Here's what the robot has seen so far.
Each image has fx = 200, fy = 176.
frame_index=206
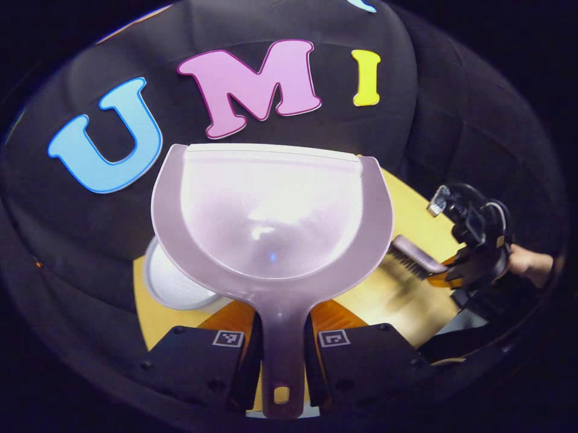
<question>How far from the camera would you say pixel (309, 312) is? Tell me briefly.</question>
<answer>Roughly 3.6 in from the viewpoint.</answer>
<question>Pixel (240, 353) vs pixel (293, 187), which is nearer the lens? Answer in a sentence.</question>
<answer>The closer one is pixel (240, 353).</answer>
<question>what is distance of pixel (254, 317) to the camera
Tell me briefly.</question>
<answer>Roughly 3.4 in from the viewpoint.</answer>
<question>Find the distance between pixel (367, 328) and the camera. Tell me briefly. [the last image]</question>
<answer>Somewhere near 2.7 in.</answer>
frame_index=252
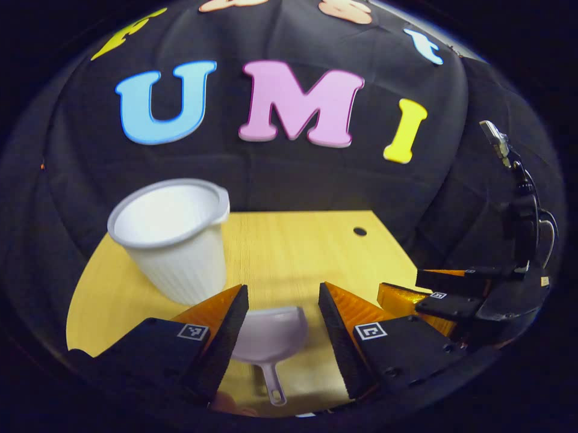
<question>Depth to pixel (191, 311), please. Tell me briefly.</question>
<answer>Roughly 3.6 in.</answer>
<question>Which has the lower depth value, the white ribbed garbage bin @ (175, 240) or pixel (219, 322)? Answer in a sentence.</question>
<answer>That would be pixel (219, 322).</answer>
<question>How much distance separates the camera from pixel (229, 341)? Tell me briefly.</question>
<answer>Estimated at 3.3 in.</answer>
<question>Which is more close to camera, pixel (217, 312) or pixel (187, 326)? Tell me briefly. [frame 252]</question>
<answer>Pixel (187, 326).</answer>
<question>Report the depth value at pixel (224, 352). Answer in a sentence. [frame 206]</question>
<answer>The camera is 2.1 in from pixel (224, 352).</answer>
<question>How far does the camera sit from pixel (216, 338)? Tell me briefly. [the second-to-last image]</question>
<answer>About 2.4 in.</answer>
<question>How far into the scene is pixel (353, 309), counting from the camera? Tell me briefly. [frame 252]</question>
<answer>Roughly 3.9 in.</answer>
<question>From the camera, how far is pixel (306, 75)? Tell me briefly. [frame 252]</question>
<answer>Roughly 11.6 in.</answer>
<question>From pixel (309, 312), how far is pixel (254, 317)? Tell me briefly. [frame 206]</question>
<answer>roughly 1.2 in</answer>
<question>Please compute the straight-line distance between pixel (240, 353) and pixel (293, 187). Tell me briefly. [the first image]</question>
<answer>Approximately 4.5 in.</answer>
